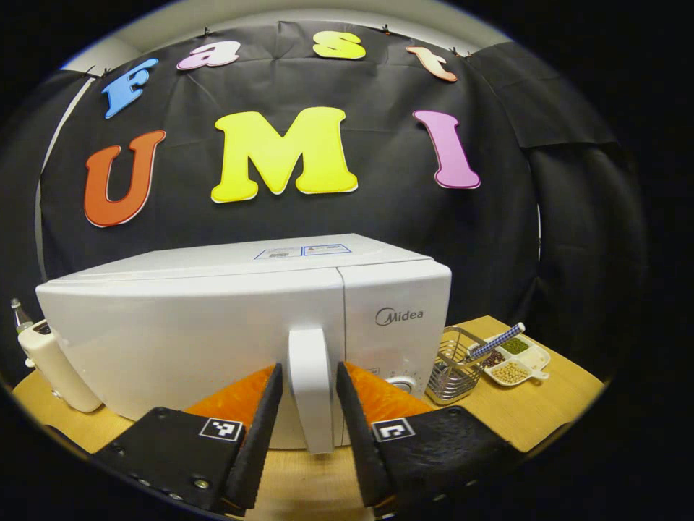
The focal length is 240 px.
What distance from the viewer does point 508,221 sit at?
61.9 cm

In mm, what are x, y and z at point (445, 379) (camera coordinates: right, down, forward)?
(138, 176, 251)

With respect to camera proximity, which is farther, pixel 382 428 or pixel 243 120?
pixel 243 120

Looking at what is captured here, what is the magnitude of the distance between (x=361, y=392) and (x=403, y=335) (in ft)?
0.161

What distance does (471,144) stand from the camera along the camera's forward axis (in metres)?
0.580

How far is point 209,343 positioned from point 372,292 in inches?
4.02

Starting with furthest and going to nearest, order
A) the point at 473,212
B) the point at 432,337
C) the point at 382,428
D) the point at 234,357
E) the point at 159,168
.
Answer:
the point at 473,212, the point at 159,168, the point at 432,337, the point at 234,357, the point at 382,428

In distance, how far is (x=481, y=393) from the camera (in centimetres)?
24.6

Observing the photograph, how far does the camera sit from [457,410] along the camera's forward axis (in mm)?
67

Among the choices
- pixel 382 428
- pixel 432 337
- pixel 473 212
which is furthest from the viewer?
pixel 473 212

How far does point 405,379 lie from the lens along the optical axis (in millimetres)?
140

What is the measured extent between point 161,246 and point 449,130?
0.888m

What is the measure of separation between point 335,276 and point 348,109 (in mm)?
623

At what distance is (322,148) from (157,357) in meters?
0.572

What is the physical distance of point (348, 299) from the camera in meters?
0.122

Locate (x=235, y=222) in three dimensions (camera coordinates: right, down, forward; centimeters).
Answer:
(-25.5, -10.1, 48.1)

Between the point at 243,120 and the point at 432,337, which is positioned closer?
the point at 432,337

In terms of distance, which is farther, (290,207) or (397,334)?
(290,207)

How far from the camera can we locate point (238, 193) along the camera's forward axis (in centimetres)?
47.4

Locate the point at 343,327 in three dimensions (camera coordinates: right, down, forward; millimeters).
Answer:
(-1, 43, 125)

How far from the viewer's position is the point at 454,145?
0.569m

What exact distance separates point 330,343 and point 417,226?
514mm

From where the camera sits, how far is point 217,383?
0.382ft
